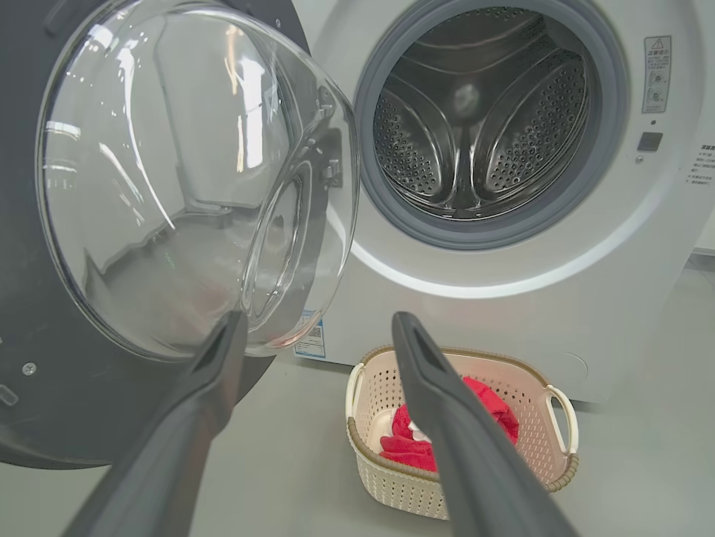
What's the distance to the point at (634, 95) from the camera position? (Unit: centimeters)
~42.9 centimeters

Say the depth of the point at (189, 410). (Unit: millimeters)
~70 millimeters

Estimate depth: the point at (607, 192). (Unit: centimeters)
~48.7 centimeters

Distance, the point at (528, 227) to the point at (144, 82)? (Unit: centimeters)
~48.5 centimeters

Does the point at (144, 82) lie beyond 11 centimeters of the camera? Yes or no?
Yes

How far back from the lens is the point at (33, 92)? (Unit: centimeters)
~16.2 centimeters

